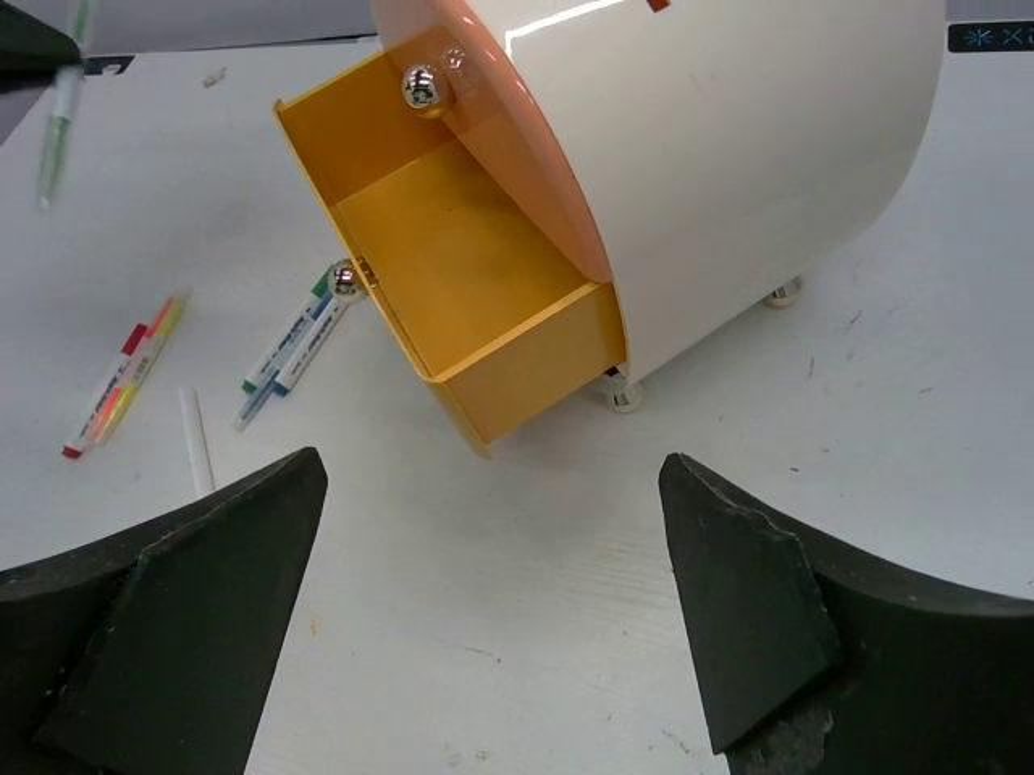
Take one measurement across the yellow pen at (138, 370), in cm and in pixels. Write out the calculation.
Physical size ≈ 14.2 cm
Edge pixels: (98, 442), (181, 294)
Size in pixels = √((181 − 98)² + (442 − 294)²) = 170 px
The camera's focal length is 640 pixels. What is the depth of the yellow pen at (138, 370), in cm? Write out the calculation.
Depth = focal length × physical size ÷ size in pixels = 640 × 14.2 ÷ 170 = 53.5 cm
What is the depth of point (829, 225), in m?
0.299
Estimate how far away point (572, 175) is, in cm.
21.4
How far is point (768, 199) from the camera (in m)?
0.254
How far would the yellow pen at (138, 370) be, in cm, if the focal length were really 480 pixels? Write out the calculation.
Depth = focal length × physical size ÷ size in pixels = 480 × 14.2 ÷ 170 = 40.1 cm
